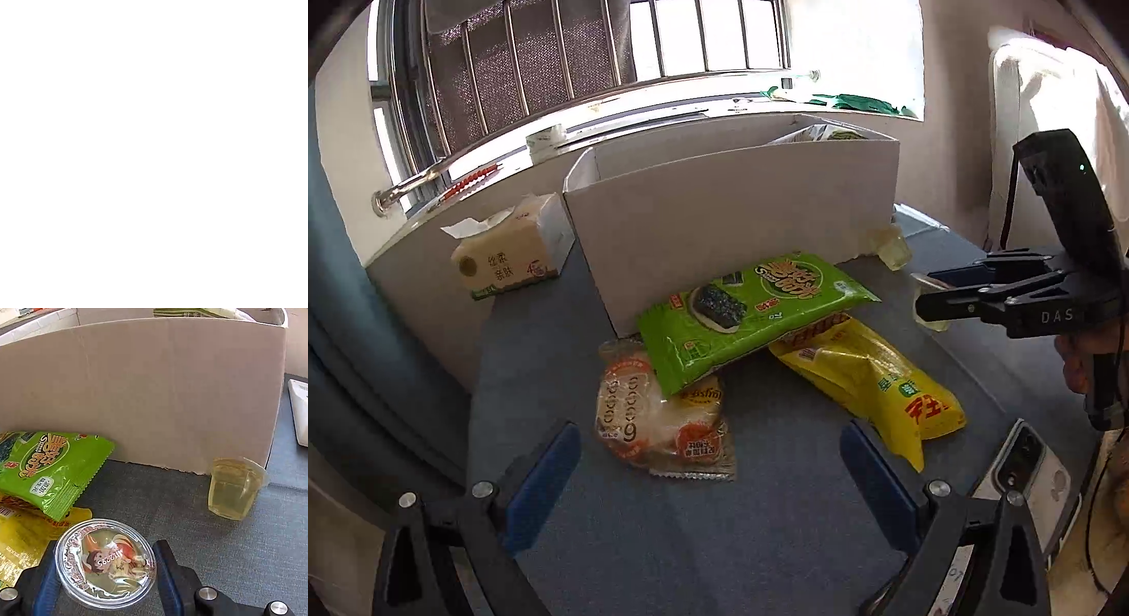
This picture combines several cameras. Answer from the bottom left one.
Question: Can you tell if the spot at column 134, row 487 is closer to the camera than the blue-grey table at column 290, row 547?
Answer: No

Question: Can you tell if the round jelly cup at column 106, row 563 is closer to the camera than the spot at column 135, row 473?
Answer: Yes

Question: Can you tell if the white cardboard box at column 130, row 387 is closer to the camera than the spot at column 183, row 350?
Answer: No

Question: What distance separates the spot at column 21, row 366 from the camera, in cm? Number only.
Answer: 16.8

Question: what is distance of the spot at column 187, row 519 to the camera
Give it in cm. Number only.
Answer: 16.6

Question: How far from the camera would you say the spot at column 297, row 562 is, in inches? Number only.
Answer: 5.2

